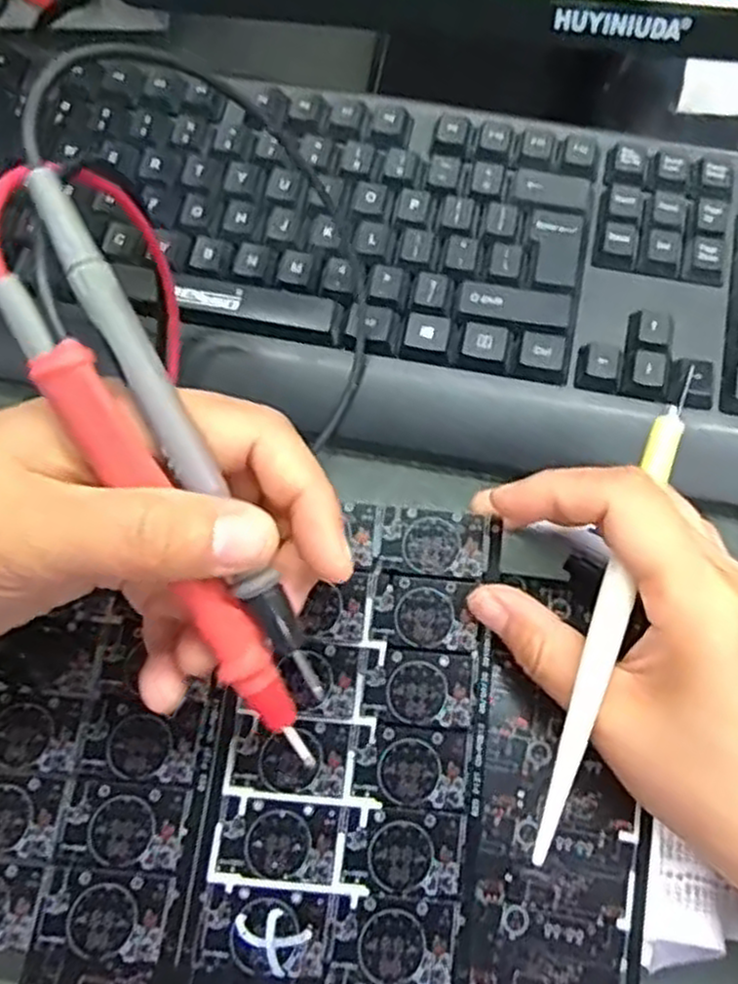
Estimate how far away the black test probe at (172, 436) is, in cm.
19.3
